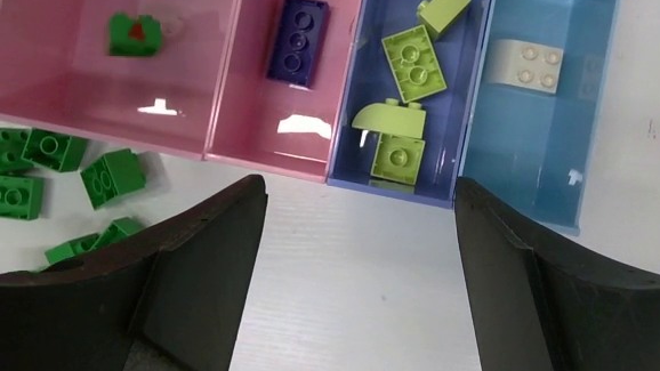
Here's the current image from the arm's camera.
Were the dark purple-blue lego at x=300, y=33 moved across to the gripper's other side, would it appear left of the gripper in the image?
(a) yes
(b) no
b
Would a rightward sideways sweep of the gripper, in the camera's view, be the direction that could clip the dark purple-blue lego at x=300, y=33?
(a) yes
(b) no
b
